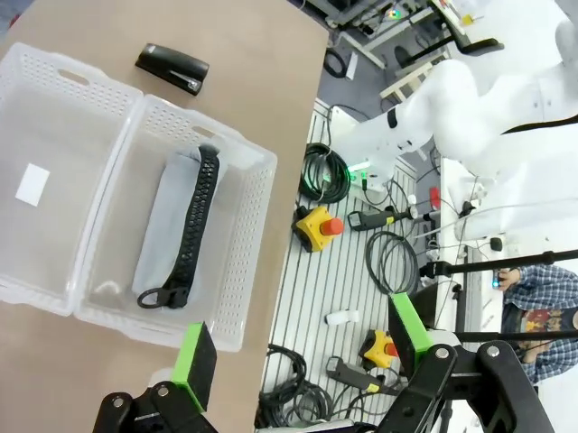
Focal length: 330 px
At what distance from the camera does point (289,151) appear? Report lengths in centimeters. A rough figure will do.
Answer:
about 57 centimeters
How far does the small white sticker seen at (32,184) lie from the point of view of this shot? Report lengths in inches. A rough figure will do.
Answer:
about 13 inches
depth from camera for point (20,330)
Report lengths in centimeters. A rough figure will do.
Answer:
about 29 centimeters
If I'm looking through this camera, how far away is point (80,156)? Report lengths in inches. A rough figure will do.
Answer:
about 15 inches
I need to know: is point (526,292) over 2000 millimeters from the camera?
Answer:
nope
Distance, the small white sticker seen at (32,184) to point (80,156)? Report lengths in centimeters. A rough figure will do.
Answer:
about 8 centimeters
